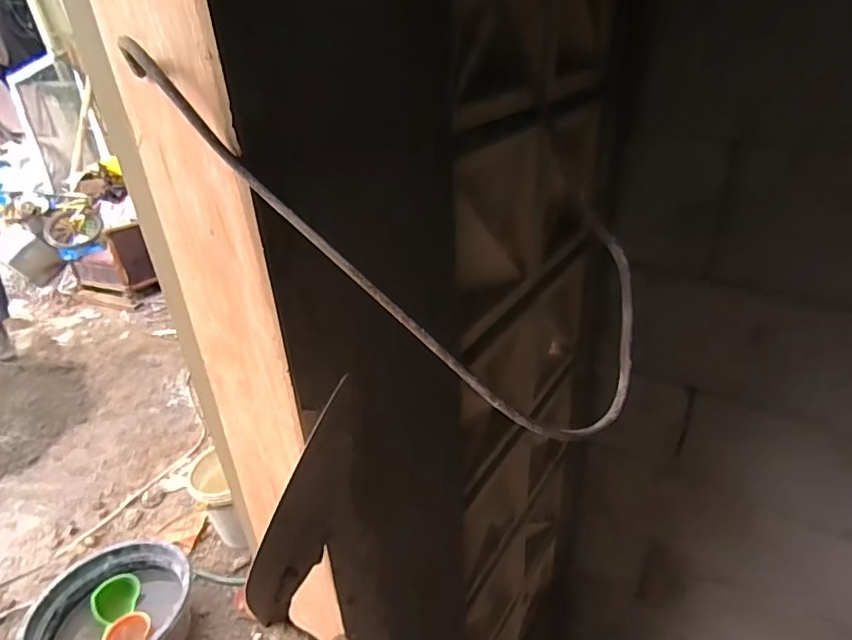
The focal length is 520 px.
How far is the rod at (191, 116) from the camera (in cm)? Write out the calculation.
Opposite edges: (126, 35), (577, 441)
Real size ≈ 31.5 cm
Size in pixels = √((577 - 126)² + (441 - 35)²) = 607 px
Depth = focal length × real size / size in pixels = 520 × 31.5 / 607 = 27.0 cm
